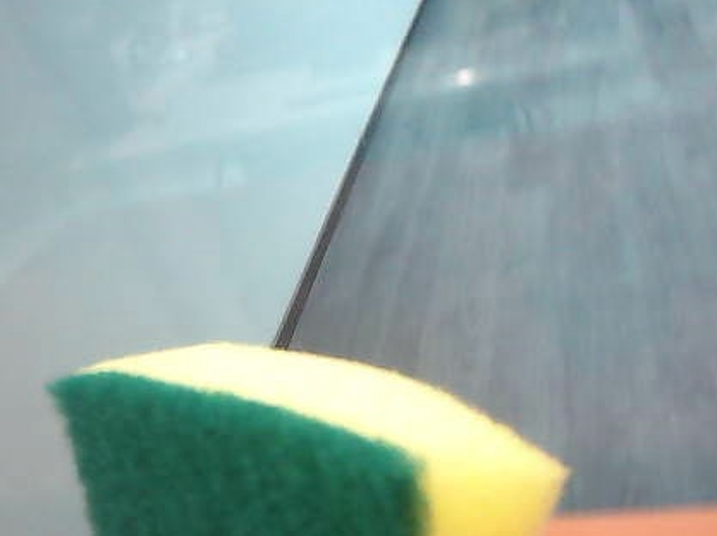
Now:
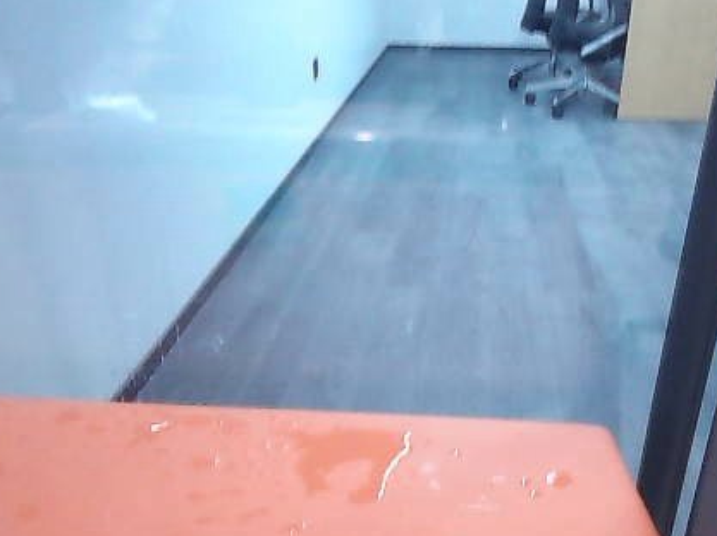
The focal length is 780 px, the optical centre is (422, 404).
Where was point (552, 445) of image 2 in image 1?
out of view
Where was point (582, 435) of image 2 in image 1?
out of view
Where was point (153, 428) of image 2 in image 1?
out of view
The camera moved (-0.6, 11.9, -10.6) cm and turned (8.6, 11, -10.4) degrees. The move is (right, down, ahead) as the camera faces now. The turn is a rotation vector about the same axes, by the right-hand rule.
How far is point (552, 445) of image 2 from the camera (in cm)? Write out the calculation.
Match in image 1: out of view, so can't triangulate
Depth ≈ 47.7 cm
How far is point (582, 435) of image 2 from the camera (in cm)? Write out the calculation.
Match in image 1: out of view, so can't triangulate
Depth ≈ 48.7 cm
